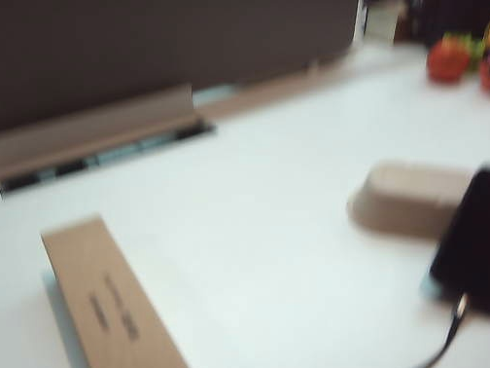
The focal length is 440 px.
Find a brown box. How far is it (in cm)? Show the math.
Pixel: (135, 360)
Edges: (80, 337), (155, 310)
Apparent size = sqrt((155 - 80)^2 + (337 - 310)^2) = 80 px
Real size: about 6.3 cm
Depth = focal length * real size / apparent size = 440 * 6.3 / 80 = 34.6 cm
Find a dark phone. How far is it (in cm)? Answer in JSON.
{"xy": [468, 265], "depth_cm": 42.8}
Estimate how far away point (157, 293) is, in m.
0.478
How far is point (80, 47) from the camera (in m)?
0.709
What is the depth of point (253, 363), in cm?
39.8
